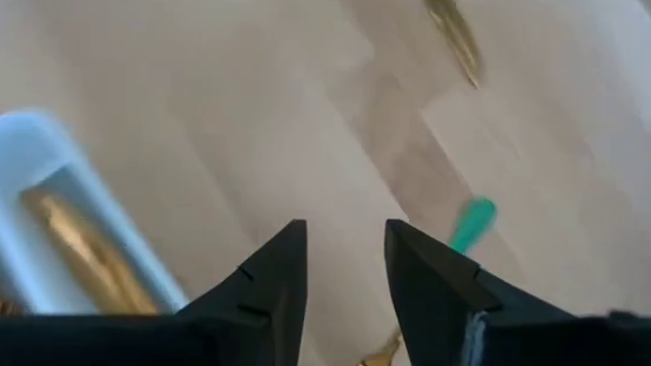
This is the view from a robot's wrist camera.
What's the camera's distance to the fork seen at (x=474, y=218)?
A) 52.3 centimeters
B) 105.3 centimeters
C) 26.0 centimeters
D) 12.9 centimeters

C)

The spot at pixel (x=153, y=135) further away than the spot at pixel (x=51, y=134)?
A) Yes
B) No

A)

The spot at pixel (x=310, y=253) — depth?
A) 24.4 centimeters
B) 13.3 centimeters

A)

Work out how far the spot at pixel (x=299, y=4) is from the camera's viewpoint.
A) 27.3 centimeters
B) 12.9 centimeters
C) 6.1 centimeters
D) 2.9 centimeters

A)

How far does the spot at pixel (x=34, y=100) lie from the point of view of this shot?
A) 15.0 centimeters
B) 23.9 centimeters

B)

